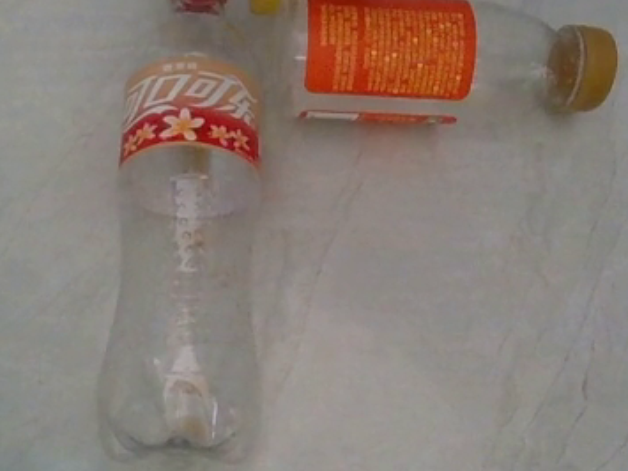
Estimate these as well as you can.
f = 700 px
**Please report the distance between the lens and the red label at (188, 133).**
0.279 metres

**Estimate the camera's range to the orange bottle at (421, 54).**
0.309 metres

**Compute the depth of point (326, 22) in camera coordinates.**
0.305 metres

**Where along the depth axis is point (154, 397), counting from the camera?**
0.244 metres

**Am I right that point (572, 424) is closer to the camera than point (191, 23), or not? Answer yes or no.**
Yes

